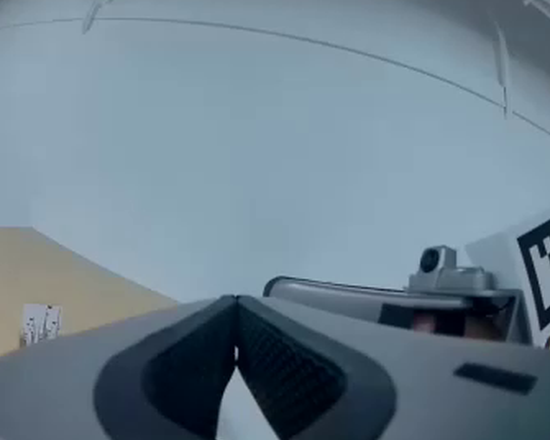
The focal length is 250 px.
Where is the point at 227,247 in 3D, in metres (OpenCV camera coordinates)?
(-0.205, 0.122, 1.078)

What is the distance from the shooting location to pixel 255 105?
3.479ft

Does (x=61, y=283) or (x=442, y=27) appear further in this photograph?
(x=442, y=27)

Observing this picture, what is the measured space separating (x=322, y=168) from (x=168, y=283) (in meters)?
0.869

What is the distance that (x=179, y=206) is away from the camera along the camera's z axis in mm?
1064

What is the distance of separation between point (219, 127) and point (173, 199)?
1.310ft

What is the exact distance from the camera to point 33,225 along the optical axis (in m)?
1.036

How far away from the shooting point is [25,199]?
1028mm

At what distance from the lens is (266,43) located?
1052mm

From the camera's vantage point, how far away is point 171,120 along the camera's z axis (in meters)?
1.048

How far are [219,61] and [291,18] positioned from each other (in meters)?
0.472

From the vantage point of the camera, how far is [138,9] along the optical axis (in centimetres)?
100.8

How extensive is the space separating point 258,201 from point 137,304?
0.654 metres

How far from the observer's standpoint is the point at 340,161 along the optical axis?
1.082 m

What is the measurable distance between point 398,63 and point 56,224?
2.026m

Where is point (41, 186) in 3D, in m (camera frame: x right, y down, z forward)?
(-1.315, -0.139, 1.030)

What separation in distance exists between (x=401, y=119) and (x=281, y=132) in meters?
0.591

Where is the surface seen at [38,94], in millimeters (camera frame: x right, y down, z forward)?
(-1494, -752, 1002)

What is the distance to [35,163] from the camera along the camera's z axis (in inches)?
40.27

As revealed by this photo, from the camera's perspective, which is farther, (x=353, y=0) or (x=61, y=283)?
(x=353, y=0)

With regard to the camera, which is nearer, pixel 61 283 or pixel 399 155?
pixel 61 283
